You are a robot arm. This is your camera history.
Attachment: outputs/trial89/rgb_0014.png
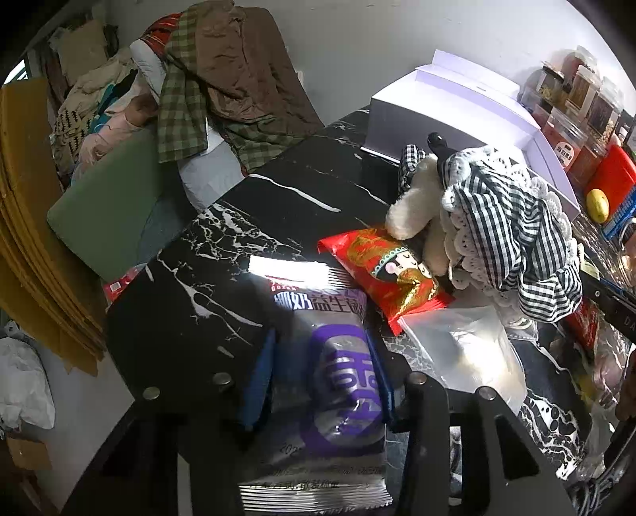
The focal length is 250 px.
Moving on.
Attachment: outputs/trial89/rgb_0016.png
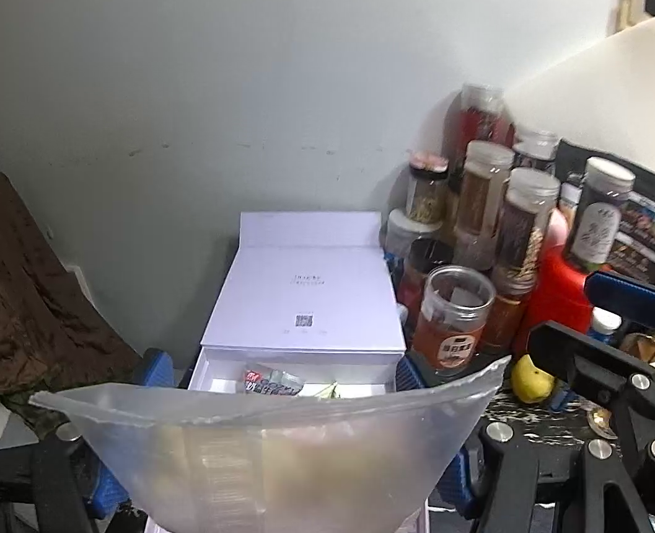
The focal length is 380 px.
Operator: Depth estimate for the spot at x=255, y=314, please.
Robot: 17.5 inches.
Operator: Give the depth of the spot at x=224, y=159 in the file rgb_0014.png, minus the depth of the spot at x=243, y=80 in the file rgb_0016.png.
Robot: 3.5 inches.
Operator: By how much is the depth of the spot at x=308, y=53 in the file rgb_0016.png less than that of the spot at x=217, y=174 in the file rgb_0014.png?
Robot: 3.7 inches.
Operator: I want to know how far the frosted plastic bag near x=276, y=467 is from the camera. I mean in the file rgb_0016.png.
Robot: 2.5 inches.
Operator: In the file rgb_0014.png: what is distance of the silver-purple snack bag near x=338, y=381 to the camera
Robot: 3.0 inches.
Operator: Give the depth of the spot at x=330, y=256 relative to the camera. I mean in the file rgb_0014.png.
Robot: 6.1 inches.
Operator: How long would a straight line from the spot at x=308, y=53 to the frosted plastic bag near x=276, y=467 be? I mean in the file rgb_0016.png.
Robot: 20.9 inches.
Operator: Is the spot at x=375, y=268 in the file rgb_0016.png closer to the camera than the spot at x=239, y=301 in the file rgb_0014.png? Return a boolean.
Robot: False
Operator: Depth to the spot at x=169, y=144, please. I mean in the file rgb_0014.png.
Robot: 17.6 inches.
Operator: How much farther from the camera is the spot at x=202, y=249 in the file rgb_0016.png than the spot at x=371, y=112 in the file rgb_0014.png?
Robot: 19.8 inches.
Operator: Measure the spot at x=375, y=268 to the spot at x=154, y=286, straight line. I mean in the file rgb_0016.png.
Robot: 19.2 inches.
